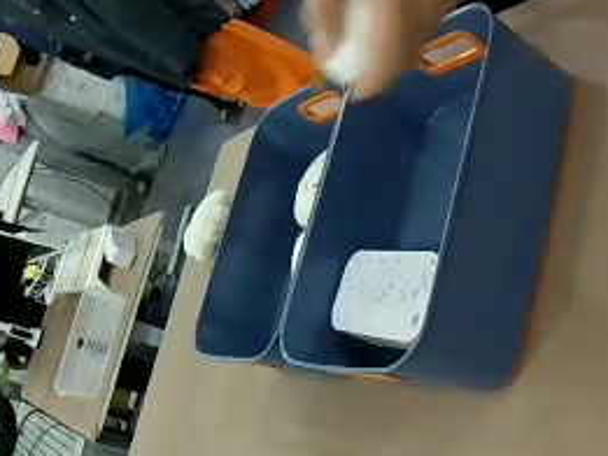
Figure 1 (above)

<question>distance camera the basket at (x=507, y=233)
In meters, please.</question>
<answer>0.56</answer>
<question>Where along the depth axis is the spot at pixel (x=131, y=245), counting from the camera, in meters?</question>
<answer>2.24</answer>
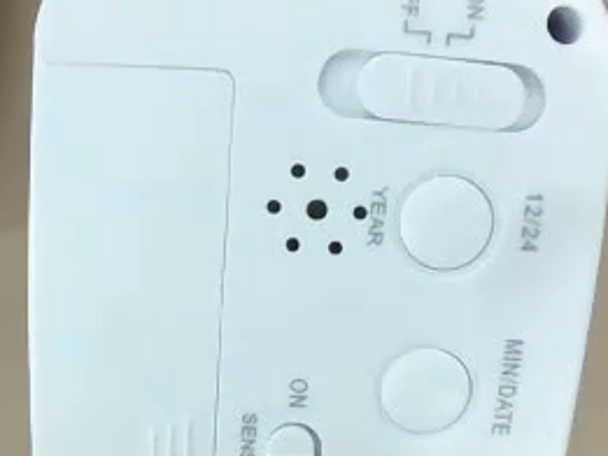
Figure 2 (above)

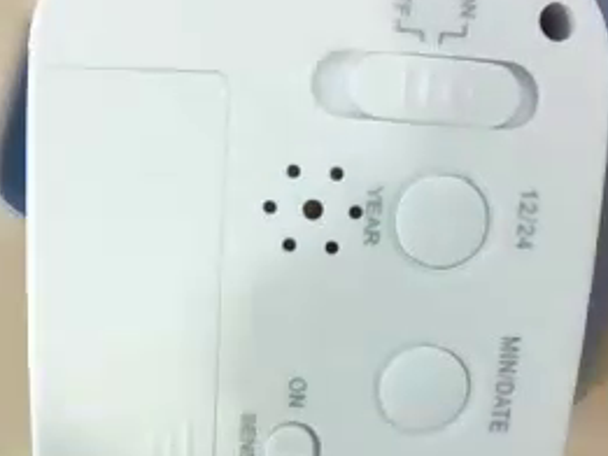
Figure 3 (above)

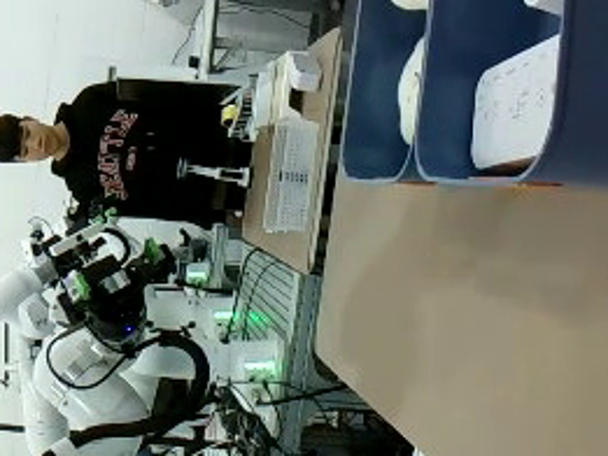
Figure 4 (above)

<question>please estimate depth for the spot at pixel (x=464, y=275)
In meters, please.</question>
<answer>0.72</answer>
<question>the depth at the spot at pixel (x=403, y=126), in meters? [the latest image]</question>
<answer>0.75</answer>
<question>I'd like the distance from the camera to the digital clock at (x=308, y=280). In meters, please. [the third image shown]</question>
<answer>0.10</answer>
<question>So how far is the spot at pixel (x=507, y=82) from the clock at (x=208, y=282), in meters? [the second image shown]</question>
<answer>0.04</answer>
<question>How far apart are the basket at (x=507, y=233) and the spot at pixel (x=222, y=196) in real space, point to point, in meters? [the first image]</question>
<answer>0.66</answer>
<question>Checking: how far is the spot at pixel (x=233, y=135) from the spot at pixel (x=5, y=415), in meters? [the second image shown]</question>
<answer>0.24</answer>
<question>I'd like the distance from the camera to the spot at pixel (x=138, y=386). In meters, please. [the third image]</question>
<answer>0.10</answer>
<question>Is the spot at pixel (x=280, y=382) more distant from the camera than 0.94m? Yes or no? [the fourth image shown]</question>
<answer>Yes.</answer>
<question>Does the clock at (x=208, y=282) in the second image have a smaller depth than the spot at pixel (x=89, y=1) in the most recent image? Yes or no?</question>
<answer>Yes.</answer>
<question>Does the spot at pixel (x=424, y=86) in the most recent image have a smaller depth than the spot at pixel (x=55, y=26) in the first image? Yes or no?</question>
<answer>Yes.</answer>
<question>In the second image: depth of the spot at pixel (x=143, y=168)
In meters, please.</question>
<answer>0.09</answer>
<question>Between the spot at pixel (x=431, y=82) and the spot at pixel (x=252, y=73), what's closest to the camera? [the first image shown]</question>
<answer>spot at pixel (x=431, y=82)</answer>
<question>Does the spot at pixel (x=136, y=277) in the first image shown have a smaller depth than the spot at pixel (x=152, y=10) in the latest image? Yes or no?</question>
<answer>Yes.</answer>
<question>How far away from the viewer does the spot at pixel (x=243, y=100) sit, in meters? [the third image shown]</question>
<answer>0.09</answer>
